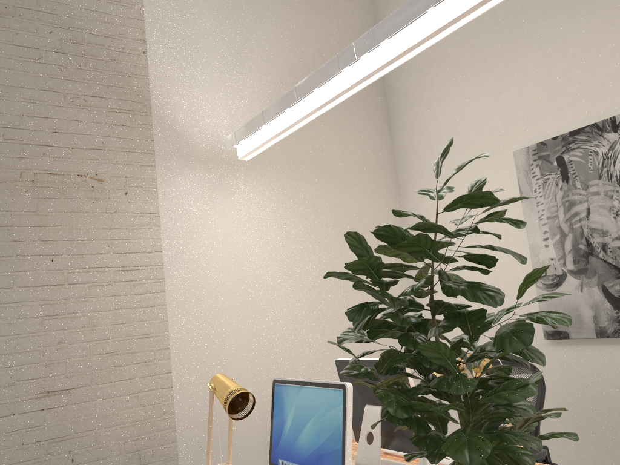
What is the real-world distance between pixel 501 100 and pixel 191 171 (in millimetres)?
2058

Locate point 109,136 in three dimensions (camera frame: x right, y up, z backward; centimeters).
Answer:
(-114, 59, -305)

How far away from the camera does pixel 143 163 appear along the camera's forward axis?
314cm

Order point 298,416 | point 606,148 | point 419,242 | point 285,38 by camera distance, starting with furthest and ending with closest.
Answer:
point 285,38
point 606,148
point 298,416
point 419,242

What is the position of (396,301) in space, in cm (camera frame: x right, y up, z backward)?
(18, -13, -111)

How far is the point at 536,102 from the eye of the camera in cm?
332

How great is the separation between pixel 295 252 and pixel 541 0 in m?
2.19

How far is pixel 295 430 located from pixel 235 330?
1.42 meters

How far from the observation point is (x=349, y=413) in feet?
5.66

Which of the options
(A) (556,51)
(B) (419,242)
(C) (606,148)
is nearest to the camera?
(B) (419,242)

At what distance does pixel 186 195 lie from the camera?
326 centimetres

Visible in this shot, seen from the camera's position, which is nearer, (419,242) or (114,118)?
(419,242)

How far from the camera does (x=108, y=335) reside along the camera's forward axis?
2.87 m

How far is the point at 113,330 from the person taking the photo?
289cm

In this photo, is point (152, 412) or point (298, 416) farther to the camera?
point (152, 412)

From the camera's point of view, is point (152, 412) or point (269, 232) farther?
point (269, 232)

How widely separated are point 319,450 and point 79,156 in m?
2.08

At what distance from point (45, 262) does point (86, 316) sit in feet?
1.15

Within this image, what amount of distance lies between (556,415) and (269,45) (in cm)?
336

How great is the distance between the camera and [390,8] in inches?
171

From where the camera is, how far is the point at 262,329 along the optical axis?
339 centimetres

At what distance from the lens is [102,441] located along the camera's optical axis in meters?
2.76

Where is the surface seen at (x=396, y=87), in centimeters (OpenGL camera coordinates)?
(70, 123, -431)
